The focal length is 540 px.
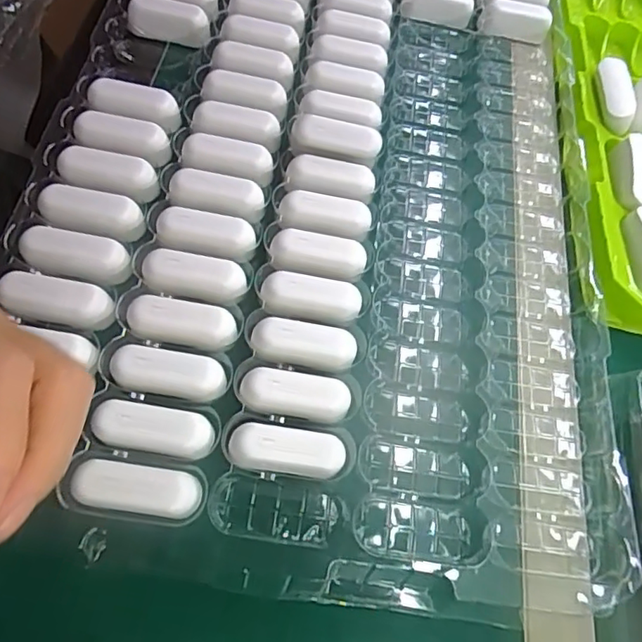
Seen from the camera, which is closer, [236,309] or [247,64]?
[236,309]

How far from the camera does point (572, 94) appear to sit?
0.430 metres

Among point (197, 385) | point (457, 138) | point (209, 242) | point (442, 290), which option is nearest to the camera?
point (197, 385)

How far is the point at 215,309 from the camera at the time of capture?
1.063 feet

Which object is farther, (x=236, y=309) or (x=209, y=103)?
(x=209, y=103)

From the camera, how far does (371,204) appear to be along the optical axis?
1.212 ft

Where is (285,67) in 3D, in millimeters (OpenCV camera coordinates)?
(-27, -198, 396)

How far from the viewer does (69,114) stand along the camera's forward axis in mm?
357

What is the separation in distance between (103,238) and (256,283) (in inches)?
3.85

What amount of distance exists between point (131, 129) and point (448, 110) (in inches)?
10.01

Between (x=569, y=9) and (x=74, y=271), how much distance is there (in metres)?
0.481

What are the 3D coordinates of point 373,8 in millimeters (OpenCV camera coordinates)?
(45, -268, 428)

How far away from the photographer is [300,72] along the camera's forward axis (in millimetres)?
400

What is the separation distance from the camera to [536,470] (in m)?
0.344

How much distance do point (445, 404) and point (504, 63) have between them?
0.312 m

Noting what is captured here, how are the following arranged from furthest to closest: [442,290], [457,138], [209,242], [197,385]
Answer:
[457,138], [442,290], [209,242], [197,385]

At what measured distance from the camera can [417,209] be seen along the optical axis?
39.4cm

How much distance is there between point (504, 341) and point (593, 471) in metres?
0.091

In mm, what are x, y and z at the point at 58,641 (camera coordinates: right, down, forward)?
(-130, 156, 295)

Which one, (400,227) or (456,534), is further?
(400,227)

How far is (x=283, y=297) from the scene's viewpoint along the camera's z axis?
1.093 ft

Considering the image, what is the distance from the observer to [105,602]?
0.301m

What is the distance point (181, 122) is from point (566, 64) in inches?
13.03
